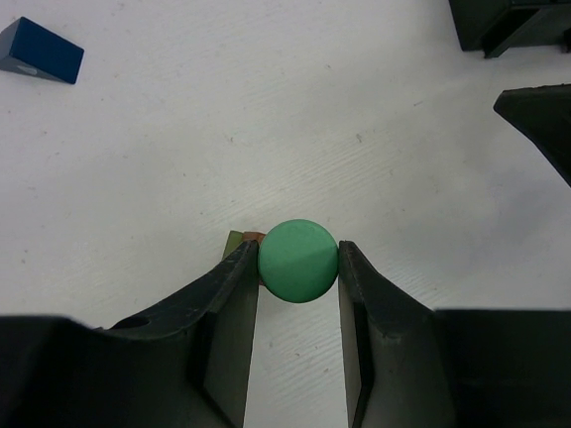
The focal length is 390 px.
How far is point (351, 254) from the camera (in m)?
0.127
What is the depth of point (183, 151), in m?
0.286
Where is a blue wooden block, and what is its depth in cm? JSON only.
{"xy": [29, 49], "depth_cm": 25.6}
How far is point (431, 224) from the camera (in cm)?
31.4
